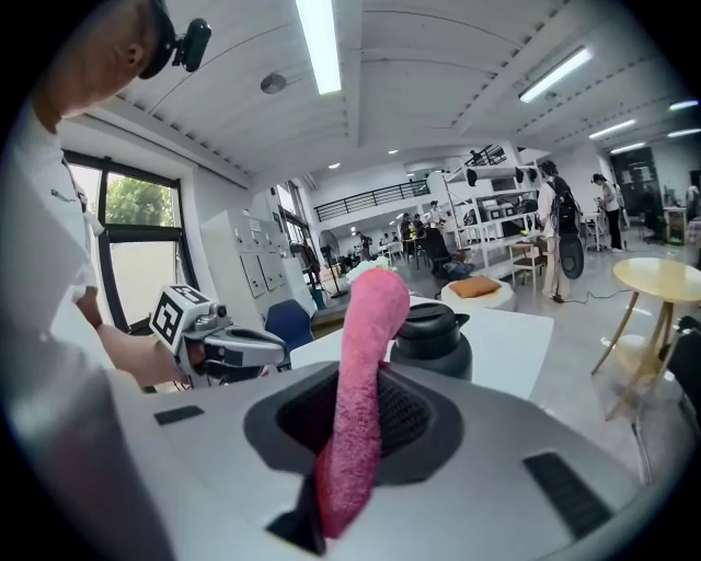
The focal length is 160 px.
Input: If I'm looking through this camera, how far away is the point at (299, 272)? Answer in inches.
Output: 106.8 in.
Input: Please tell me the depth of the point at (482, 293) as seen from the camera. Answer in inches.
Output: 64.3 in.
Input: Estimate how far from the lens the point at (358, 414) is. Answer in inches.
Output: 2.9 in.
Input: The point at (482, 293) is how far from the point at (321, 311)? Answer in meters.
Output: 2.459 m.
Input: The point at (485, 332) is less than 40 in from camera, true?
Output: Yes.
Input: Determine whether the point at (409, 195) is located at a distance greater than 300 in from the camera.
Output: No.
